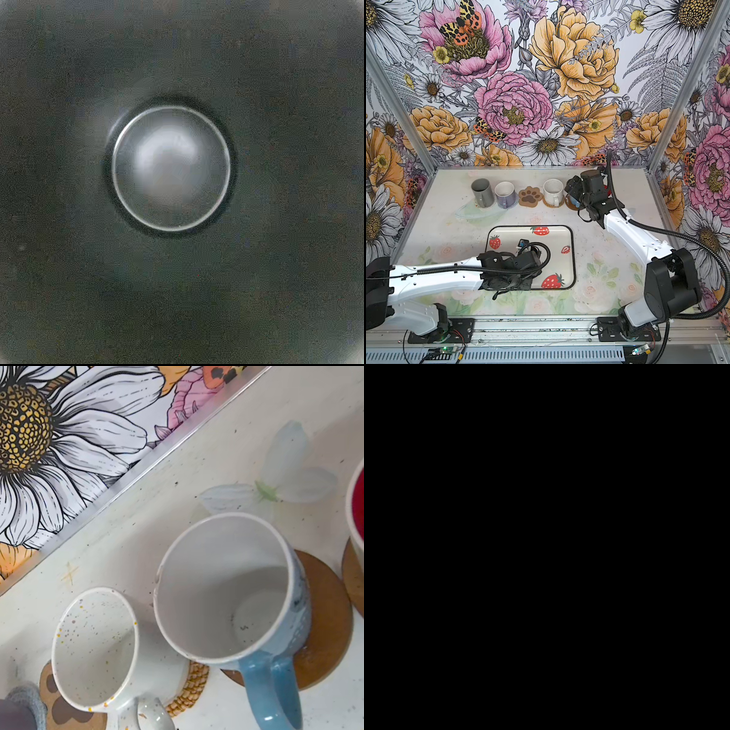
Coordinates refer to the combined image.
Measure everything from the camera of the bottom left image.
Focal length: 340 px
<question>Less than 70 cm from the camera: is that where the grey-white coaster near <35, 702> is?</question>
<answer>yes</answer>
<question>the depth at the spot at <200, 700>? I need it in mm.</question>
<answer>The depth is 298 mm.</answer>
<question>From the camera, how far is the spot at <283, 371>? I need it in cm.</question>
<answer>It's roughly 38.3 cm from the lens.</answer>
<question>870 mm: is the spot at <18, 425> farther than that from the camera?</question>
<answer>no</answer>
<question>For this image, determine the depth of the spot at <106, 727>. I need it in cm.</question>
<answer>Estimated at 33.0 cm.</answer>
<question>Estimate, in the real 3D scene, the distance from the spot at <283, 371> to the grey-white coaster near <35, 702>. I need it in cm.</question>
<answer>roughly 43.3 cm</answer>
